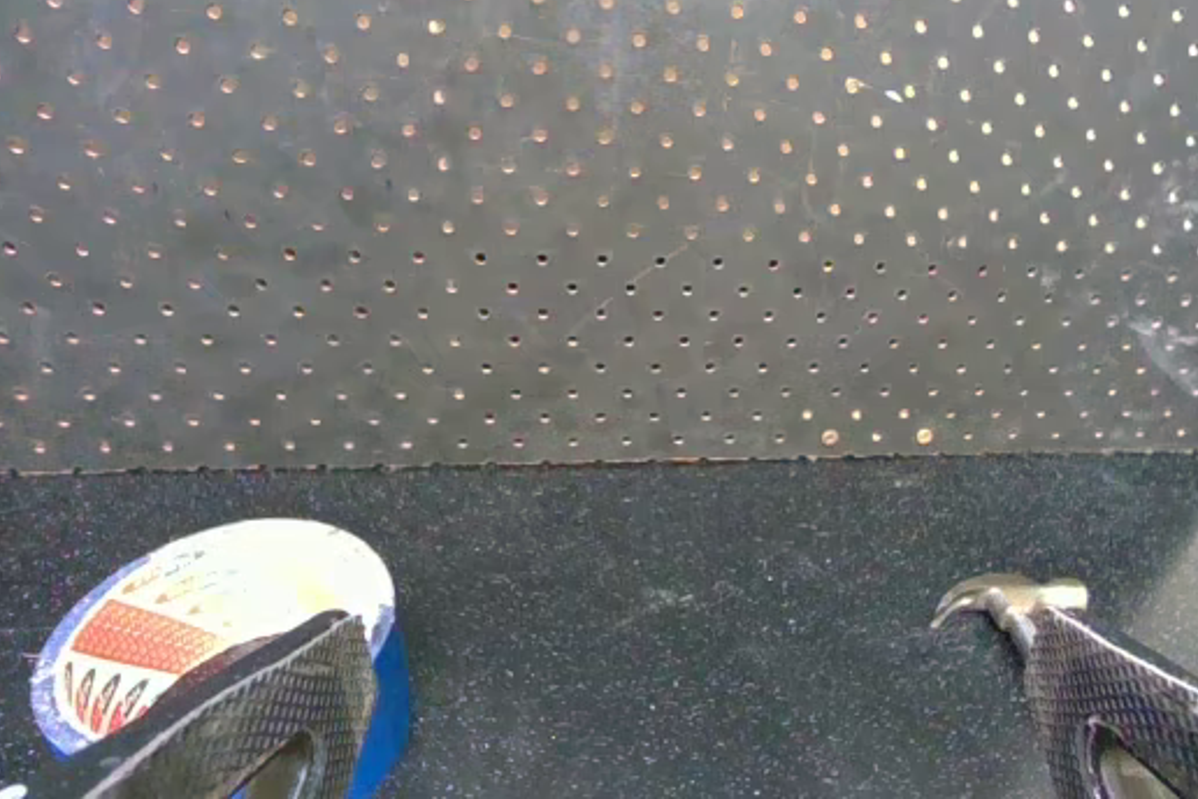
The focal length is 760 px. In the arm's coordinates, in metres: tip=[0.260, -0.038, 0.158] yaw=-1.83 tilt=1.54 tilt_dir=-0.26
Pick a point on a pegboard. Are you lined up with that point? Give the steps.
Pegboard: at (569, 210)
Where the gripper would land if it went straight down: below the image
Error right in the image: about -0.060 m
Error up in the image: about 0.241 m
Image right, in the arm's axes = (cos(yaw), sin(yaw)) = (cos(-1.83), sin(-1.83)) = (-0.256, -0.967)
Image up, in the arm's axes = (-sin(yaw), cos(yaw)) = (0.967, -0.256)
Move = error right * image right + error up * image up = -0.060 * (-0.256, -0.967) + 0.241 * (0.967, -0.256) = (0.248, -0.004) m
New position = tip + move = (0.260, -0.038) + (0.248, -0.004) = (0.508, -0.042) m
Length of the move = sqrt(0.248^2 + (-0.004)^2) = 0.248 m
Lined up (within 0.02 m)? 0.248 >= 0.02, so no
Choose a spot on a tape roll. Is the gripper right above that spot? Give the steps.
Tape roll: at (228, 586)
Where the gripper would land if it went straight down: below the image
Error right in the image: about -0.153 m
Error up in the image: about 0.112 m
Image right, in the arm's axes = (cos(yaw), sin(yaw)) = (cos(-1.83), sin(-1.83)) = (-0.256, -0.967)
Image up, in the arm's axes = (-sin(yaw), cos(yaw)) = (0.967, -0.256)
Move = error right * image right + error up * image up = -0.153 * (-0.256, -0.967) + 0.112 * (0.967, -0.256) = (0.147, 0.119) m
New position = tip + move = (0.260, -0.038) + (0.147, 0.119) = (0.407, 0.081) m
Length of the move = sqrt(0.147^2 + 0.119^2) = 0.189 m
Lined up (within 0.02 m)? 0.189 >= 0.02, so no
